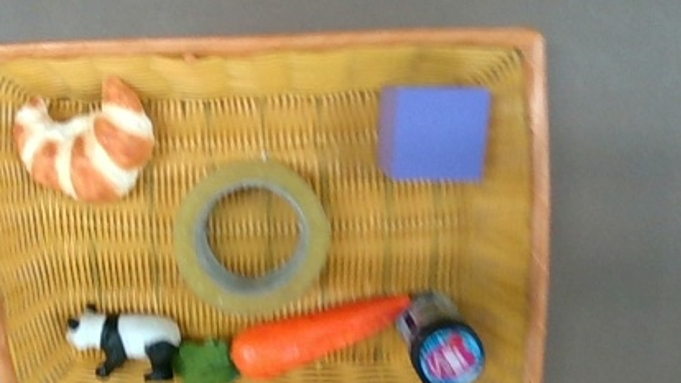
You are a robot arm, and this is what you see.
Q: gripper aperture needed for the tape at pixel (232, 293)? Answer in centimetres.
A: approx. 11.0 cm
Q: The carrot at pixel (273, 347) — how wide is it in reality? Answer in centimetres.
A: approx. 3.2 cm
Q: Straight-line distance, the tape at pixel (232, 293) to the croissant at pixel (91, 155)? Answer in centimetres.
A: approx. 14.0 cm
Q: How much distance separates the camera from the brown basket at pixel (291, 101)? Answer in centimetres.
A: approx. 47.9 cm
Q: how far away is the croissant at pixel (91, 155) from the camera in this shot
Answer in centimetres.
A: approx. 44.4 cm
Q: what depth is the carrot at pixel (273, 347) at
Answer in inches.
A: approx. 18.9 in
